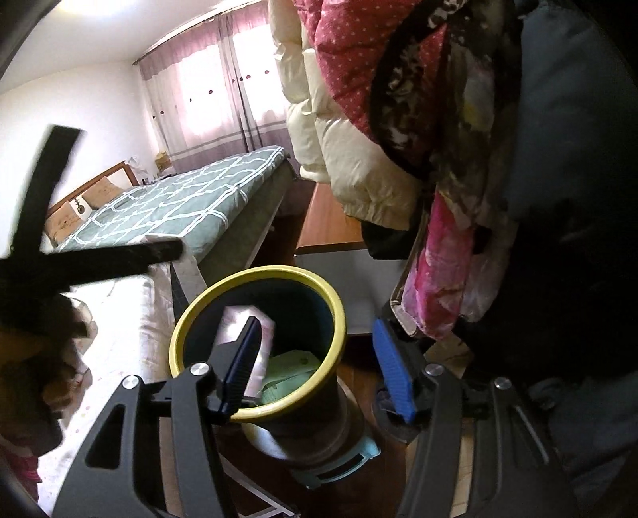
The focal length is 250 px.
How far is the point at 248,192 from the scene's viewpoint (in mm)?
1286

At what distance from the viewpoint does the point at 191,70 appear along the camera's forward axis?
2120 millimetres

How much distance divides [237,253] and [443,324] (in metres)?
1.095

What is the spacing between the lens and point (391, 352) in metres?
0.091

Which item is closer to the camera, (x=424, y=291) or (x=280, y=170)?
(x=424, y=291)

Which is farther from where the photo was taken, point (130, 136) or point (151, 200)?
point (130, 136)

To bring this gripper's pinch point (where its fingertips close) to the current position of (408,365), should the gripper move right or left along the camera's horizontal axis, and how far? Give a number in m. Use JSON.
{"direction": "right", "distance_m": 0.032}

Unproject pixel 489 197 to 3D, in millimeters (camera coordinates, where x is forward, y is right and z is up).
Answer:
(128, 114, 43)

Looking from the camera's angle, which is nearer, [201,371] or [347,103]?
[201,371]

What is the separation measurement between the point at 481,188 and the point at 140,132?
3943mm

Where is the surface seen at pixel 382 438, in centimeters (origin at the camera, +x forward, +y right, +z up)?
(63.9, 21.8, -58.7)

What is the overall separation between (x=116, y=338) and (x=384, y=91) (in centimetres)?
39.7

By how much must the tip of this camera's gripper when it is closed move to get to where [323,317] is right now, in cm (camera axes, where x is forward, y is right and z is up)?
(20.8, 0.9, -4.2)

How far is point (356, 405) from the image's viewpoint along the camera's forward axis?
463mm

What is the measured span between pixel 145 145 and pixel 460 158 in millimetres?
3908

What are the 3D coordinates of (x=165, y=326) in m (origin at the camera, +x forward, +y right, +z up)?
(0.313, -0.230, -0.099)

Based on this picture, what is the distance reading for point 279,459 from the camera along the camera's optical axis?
338mm

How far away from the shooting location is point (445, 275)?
16.8cm

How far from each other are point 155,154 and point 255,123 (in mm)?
1681

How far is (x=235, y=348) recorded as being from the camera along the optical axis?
8.9 cm

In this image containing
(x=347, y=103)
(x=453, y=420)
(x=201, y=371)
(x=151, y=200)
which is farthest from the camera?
(x=151, y=200)

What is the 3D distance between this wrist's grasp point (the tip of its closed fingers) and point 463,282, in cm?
12.3

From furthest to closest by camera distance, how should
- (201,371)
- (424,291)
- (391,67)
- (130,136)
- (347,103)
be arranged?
(130,136)
(424,291)
(347,103)
(391,67)
(201,371)

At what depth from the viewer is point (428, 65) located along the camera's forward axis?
4.24 inches

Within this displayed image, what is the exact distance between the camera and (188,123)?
2.560 m

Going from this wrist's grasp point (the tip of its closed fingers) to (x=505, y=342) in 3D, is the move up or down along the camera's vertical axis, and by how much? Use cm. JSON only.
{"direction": "down", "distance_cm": 3.6}

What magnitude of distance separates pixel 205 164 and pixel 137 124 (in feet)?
4.349
